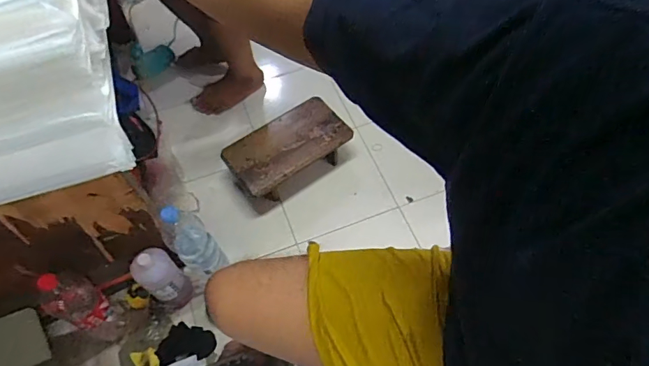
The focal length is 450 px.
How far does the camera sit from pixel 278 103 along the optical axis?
1.40m

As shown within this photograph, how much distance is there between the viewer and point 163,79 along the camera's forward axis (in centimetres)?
139.9

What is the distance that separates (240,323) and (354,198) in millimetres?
689

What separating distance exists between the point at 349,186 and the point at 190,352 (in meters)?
0.58

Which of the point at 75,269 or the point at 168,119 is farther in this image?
the point at 168,119

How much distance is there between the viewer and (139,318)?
1.07m

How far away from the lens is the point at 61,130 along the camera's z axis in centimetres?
39.7

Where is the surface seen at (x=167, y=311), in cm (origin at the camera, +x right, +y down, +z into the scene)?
(-37.4, 30.6, 106.9)

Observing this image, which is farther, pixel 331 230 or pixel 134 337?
pixel 331 230

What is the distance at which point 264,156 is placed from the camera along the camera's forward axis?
118.7cm

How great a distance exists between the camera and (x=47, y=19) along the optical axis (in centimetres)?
35.2

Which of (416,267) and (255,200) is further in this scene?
(255,200)

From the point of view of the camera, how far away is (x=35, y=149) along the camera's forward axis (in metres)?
0.40

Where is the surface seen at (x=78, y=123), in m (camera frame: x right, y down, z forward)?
(-0.219, -0.052, 0.398)

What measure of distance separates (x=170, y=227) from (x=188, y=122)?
1.740 feet

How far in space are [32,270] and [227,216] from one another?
43.9cm

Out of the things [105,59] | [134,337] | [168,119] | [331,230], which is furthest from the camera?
[168,119]

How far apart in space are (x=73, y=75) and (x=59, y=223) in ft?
1.79

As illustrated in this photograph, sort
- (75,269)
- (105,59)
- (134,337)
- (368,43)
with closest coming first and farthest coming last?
1. (368,43)
2. (105,59)
3. (75,269)
4. (134,337)

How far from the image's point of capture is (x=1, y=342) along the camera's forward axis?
0.95 metres

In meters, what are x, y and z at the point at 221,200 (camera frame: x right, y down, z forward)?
(-0.273, 0.047, 1.185)

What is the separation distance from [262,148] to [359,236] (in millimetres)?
349

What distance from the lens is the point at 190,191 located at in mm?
1180
